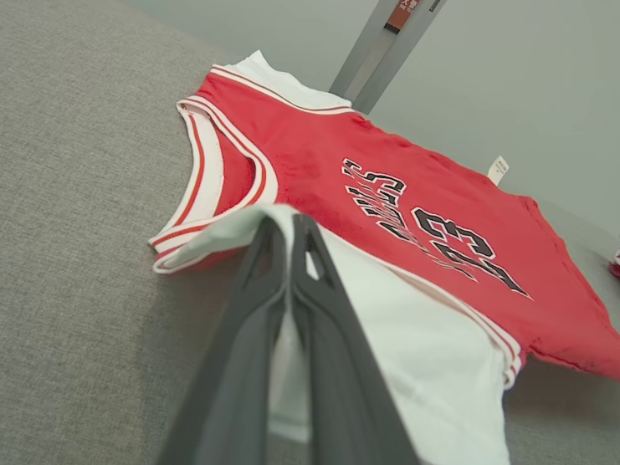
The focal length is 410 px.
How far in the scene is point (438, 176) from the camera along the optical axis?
439mm

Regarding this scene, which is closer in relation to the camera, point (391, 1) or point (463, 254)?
point (463, 254)

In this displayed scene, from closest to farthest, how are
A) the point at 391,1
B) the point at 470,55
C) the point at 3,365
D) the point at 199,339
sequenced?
the point at 3,365
the point at 199,339
the point at 391,1
the point at 470,55

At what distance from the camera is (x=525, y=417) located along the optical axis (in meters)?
0.284

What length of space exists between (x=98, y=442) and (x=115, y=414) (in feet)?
0.040

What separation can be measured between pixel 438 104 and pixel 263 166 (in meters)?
0.621

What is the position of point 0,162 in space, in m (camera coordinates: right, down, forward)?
(-0.174, -0.039, 0.210)

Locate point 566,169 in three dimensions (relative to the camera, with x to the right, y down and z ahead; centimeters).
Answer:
(57.2, -14.2, 93.6)

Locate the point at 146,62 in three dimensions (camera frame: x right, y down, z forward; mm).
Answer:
(-144, -151, 338)

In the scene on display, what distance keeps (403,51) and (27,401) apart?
2.499 feet

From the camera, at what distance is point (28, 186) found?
0.689 ft

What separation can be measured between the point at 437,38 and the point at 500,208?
16.31 inches

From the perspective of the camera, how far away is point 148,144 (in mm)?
271

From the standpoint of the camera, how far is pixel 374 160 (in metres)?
0.401

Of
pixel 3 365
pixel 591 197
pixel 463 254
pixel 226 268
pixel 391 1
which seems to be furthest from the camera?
pixel 591 197

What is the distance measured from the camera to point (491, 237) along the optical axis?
401 mm

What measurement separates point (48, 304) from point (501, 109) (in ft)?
2.822

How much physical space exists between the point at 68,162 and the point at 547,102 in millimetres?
874

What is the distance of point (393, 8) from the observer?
68.9 centimetres

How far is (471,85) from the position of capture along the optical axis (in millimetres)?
784

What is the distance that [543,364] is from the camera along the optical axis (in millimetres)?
324

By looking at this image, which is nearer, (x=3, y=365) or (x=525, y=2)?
(x=3, y=365)

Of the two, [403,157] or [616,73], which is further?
[616,73]
